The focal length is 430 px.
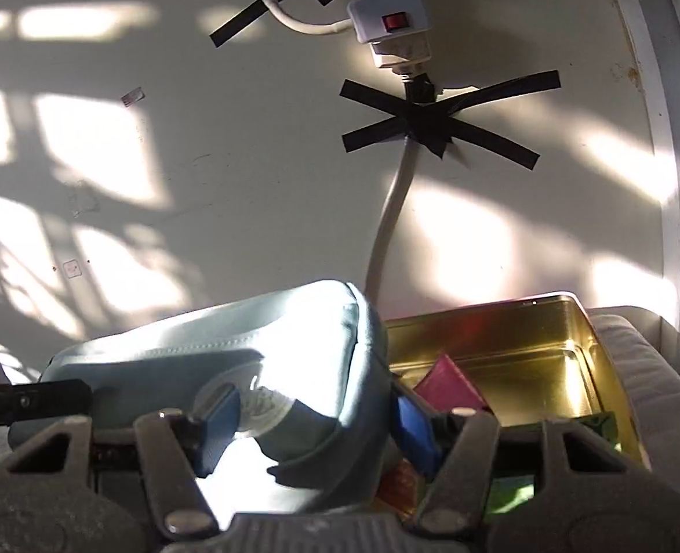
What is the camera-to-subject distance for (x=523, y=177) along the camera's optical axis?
408 mm

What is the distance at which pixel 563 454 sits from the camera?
69 millimetres

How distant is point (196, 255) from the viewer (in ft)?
1.619

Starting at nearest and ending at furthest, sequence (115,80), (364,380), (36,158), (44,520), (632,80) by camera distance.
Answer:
1. (44,520)
2. (364,380)
3. (632,80)
4. (115,80)
5. (36,158)

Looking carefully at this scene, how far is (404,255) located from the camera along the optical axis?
0.455 meters

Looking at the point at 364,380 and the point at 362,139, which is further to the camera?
the point at 362,139

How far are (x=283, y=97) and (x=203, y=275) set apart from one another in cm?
22.8

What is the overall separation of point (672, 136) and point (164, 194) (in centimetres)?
56.5

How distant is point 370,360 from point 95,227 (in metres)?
0.507

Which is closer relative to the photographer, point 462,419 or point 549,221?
point 462,419

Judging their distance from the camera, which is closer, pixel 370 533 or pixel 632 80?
pixel 370 533

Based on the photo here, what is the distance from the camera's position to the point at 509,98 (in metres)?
0.384

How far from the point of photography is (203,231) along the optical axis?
18.98 inches

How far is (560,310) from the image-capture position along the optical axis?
1.232 feet

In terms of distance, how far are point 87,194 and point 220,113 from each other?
218 mm

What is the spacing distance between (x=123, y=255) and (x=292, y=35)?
0.341 meters

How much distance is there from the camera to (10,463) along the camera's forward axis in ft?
0.192

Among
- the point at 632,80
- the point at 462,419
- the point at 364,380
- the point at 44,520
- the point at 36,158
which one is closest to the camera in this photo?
the point at 44,520

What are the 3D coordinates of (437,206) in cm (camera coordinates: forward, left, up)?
(43.3, -10.1, 7.2)

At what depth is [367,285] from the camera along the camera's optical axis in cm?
47.2

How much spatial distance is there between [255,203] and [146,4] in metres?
0.282

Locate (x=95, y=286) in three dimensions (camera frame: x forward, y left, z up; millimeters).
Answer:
(535, 341, -11)

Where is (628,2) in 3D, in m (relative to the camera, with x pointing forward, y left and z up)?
(0.300, -0.299, 0.283)
